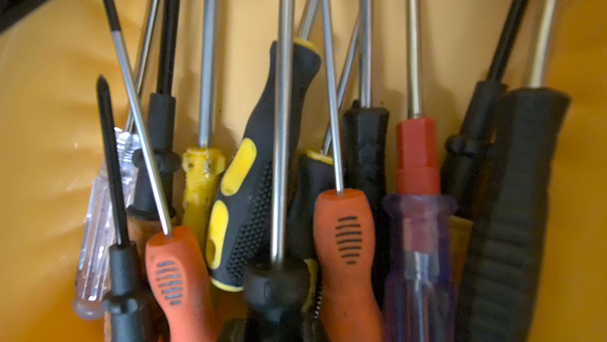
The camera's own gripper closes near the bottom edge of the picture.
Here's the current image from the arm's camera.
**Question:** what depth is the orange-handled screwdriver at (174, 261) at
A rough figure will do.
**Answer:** roughly 9 centimetres

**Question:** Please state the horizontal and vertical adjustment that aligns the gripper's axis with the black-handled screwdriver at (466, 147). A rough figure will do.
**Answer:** right: 6 centimetres / up: 5 centimetres

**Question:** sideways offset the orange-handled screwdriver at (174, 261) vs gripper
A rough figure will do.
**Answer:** left: 3 centimetres

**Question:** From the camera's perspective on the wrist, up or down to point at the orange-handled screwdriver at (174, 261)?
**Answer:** up

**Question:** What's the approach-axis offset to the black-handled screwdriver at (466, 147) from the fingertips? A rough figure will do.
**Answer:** roughly 2 centimetres

